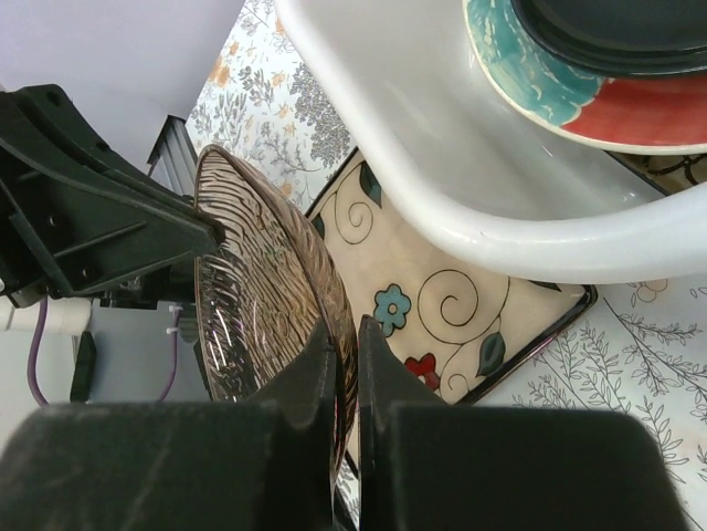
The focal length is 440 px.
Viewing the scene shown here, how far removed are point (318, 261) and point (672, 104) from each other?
15.3 centimetres

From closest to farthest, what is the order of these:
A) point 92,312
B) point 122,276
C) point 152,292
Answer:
point 122,276 → point 152,292 → point 92,312

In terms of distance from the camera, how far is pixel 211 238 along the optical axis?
212 mm

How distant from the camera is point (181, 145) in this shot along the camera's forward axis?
650 mm

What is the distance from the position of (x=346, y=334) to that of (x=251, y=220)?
9.2cm

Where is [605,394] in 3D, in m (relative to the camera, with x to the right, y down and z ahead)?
(0.133, 0.065, 0.226)

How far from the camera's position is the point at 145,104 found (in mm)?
654

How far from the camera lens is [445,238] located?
13.4cm

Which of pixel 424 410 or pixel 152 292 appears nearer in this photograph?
pixel 424 410

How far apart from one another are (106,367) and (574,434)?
2.887 ft

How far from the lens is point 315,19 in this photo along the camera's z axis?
0.706 feet

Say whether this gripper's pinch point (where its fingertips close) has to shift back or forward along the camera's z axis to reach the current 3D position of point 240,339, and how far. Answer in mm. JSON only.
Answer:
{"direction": "forward", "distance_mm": 66}

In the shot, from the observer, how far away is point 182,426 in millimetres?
33

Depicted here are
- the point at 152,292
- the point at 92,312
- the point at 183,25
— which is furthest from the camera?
the point at 92,312

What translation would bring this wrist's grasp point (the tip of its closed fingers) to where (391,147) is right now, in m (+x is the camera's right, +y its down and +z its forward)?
(0.016, -0.065, 0.013)

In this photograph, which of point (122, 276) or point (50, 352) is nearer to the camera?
point (122, 276)

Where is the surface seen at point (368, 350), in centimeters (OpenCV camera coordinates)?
(0.4, 2.0, 10.9)

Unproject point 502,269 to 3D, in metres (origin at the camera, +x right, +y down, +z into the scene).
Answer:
(0.041, 0.000, 0.120)

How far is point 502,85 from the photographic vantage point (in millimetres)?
210

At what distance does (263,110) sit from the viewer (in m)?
0.501

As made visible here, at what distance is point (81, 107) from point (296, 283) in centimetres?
62.4

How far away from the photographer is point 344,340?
4.93 inches

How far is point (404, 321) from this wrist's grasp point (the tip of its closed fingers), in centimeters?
16.7

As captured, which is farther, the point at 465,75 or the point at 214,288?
the point at 465,75

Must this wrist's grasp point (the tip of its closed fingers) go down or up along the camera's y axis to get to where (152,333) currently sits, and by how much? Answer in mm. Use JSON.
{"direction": "down", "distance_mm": 75}

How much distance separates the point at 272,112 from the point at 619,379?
0.421 metres

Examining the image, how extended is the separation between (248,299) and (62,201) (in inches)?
3.97
